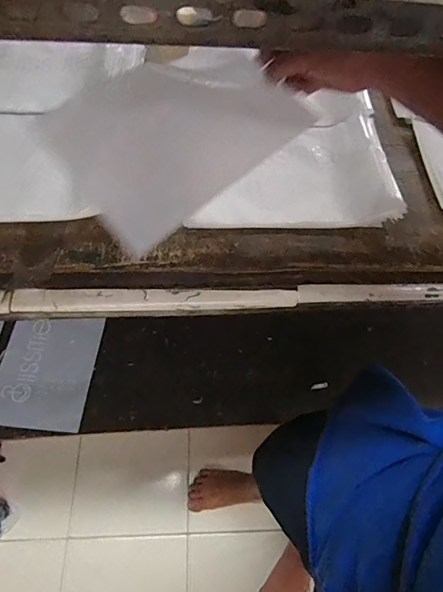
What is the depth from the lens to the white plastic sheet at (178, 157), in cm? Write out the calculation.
Edges: (82, 199), (257, 63)
True span across the line of sight ≈ 24.1 cm
Span in pixels = sqrt((257 - 82)^2 + (199 - 63)^2) = 222 px
Focal length ≈ 420 px
Distance = focal length * true span / span in pixels = 420 * 24.1 / 222 = 45.6 cm
